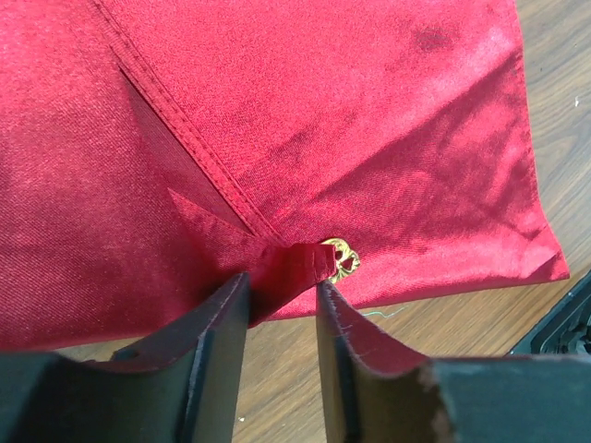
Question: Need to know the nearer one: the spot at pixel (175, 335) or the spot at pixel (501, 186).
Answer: The spot at pixel (175, 335).

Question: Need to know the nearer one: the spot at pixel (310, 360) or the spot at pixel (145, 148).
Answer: The spot at pixel (145, 148).

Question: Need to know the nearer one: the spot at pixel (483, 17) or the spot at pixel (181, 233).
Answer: The spot at pixel (181, 233).

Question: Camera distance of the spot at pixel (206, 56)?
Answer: Around 12.6 cm.

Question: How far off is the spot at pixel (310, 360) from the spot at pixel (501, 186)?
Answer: Around 17.1 cm.

